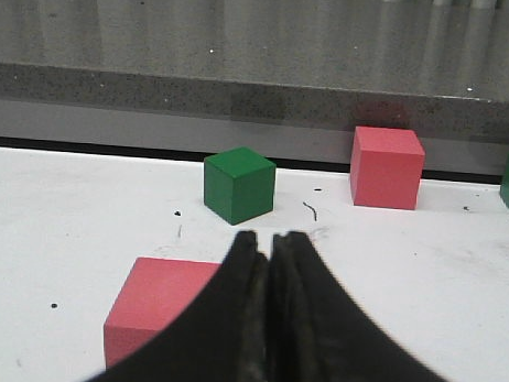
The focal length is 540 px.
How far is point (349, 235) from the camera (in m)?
0.476
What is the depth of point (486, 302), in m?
0.405
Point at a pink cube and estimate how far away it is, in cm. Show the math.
Pixel: (388, 155)
Endpoints: (384, 206), (390, 129)
Apparent span = √((390 - 384)² + (206 - 129)²) = 77 px
Real span ≈ 7.8 cm
Distance = focal length · real span / apparent span = 540 · 7.8 / 77 = 54.7 cm
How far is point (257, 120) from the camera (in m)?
0.574
